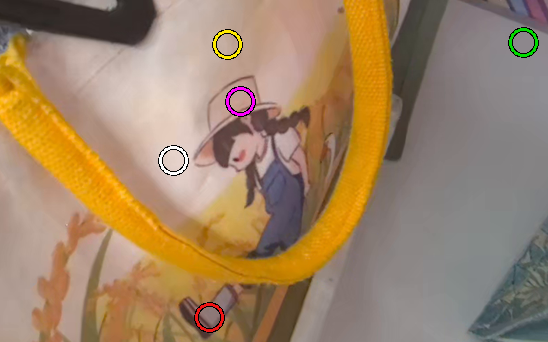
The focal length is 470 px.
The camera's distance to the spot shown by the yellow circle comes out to 21.6 cm.
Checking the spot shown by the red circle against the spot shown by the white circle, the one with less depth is the spot shown by the white circle.
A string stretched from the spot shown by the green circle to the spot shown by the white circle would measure 47.9 cm.
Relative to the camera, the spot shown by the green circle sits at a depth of 58.3 cm.
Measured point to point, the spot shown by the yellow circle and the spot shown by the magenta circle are 2.6 cm apart.
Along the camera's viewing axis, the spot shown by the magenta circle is 22.7 cm out.
